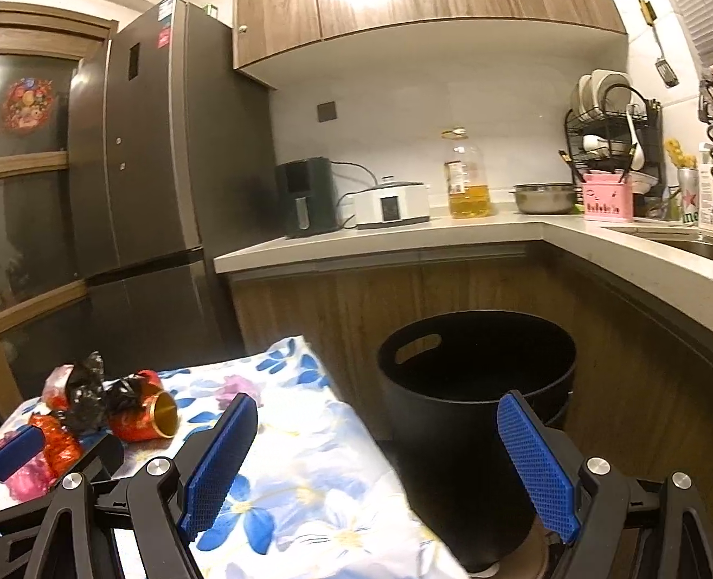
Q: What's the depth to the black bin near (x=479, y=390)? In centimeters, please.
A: around 44.3 centimeters
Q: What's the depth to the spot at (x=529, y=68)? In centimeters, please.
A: around 108.4 centimeters
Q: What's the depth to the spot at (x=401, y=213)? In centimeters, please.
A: around 108.5 centimeters
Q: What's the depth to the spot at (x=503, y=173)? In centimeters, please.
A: around 124.9 centimeters
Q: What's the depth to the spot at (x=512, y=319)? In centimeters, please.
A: around 40.7 centimeters
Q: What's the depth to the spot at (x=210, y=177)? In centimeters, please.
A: around 99.4 centimeters
